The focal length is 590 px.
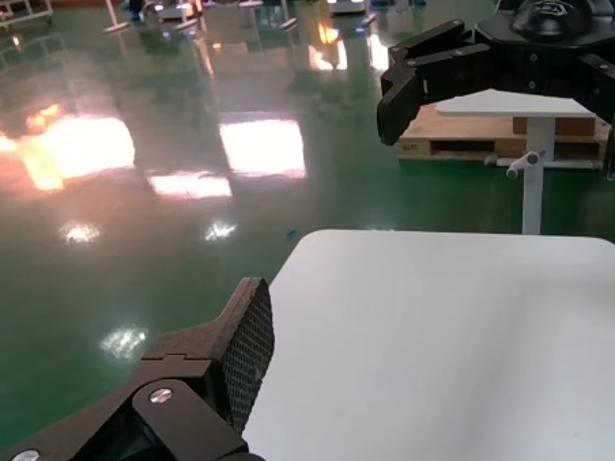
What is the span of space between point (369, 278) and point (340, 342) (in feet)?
0.47

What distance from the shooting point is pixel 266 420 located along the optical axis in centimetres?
68.6

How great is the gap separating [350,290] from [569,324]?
0.32 metres

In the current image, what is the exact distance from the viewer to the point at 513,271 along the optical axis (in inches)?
34.44

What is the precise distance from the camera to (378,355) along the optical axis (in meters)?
0.76

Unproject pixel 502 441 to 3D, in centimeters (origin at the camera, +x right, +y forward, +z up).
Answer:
(21.7, 62.2, -23.6)

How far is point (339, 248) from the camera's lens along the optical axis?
3.172ft

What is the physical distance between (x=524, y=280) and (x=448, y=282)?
11.7 cm

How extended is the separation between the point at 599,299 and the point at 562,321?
83mm

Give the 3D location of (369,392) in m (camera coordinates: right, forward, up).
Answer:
(0.076, 0.705, -0.196)

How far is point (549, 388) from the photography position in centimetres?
67.9

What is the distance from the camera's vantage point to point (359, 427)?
0.66m

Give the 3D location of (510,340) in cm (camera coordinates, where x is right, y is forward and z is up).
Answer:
(27.1, 75.3, -14.7)

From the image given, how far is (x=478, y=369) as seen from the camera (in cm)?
71.6

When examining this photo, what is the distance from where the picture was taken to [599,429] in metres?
0.62

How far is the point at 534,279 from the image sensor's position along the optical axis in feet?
2.81
